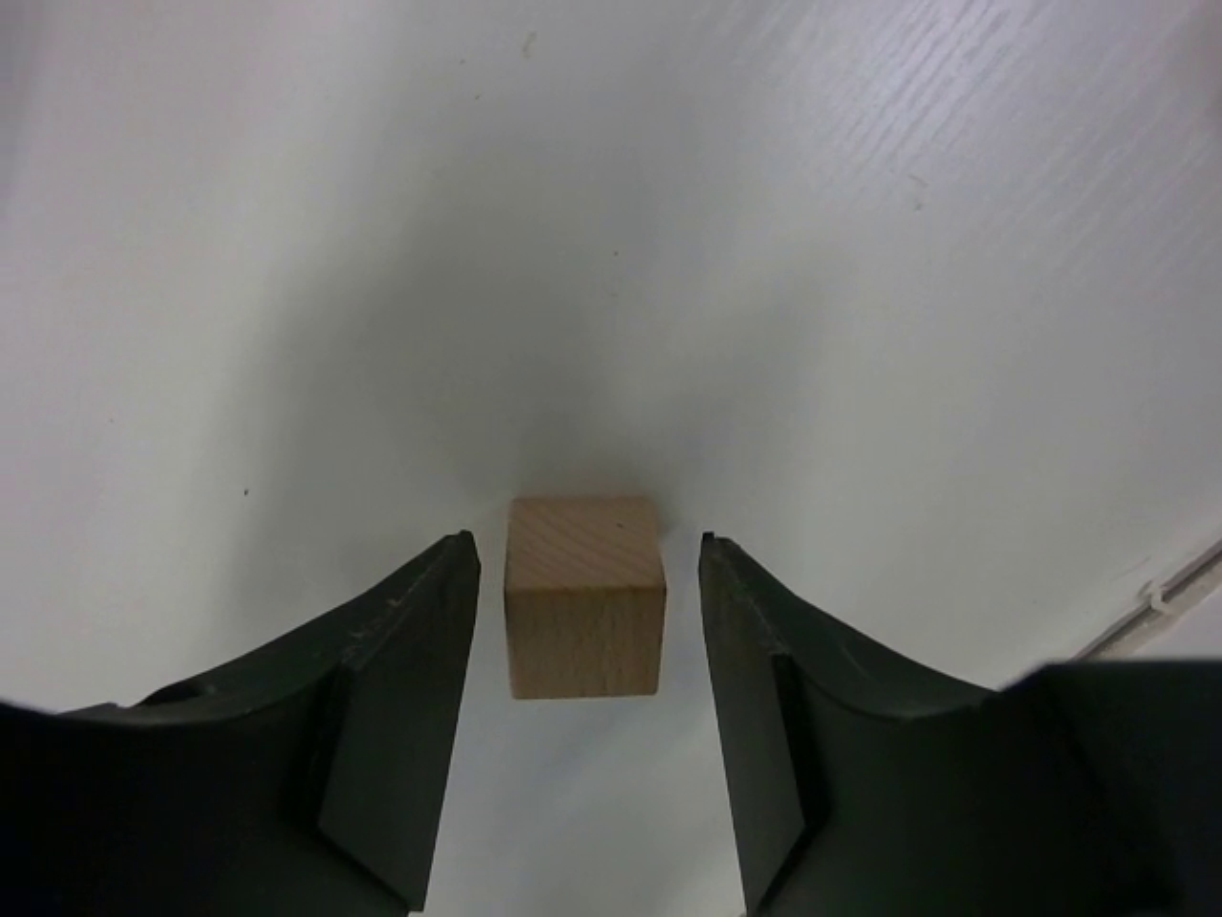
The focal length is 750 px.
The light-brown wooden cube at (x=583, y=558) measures 2.8 centimeters across.
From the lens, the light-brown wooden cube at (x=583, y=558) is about 13.5 centimeters away.
